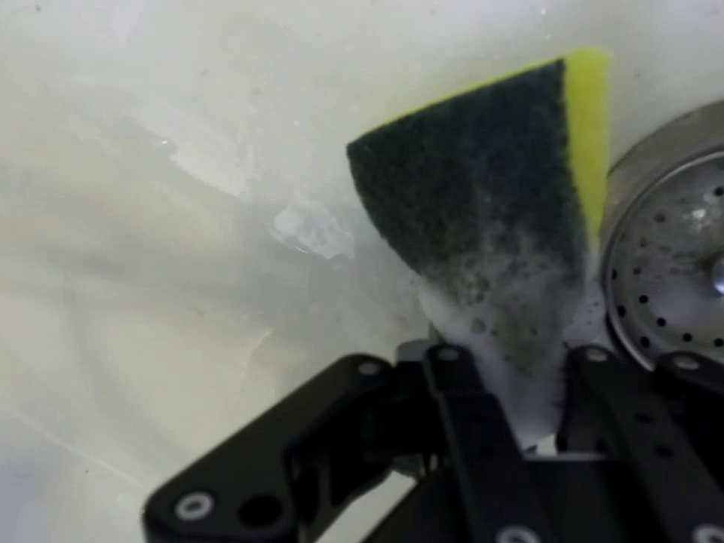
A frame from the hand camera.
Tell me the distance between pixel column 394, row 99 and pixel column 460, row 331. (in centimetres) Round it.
7 cm

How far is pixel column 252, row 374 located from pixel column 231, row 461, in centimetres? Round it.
11 cm

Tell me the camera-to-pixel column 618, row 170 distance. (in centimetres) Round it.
17 cm

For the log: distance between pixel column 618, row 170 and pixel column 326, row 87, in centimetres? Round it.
9 cm

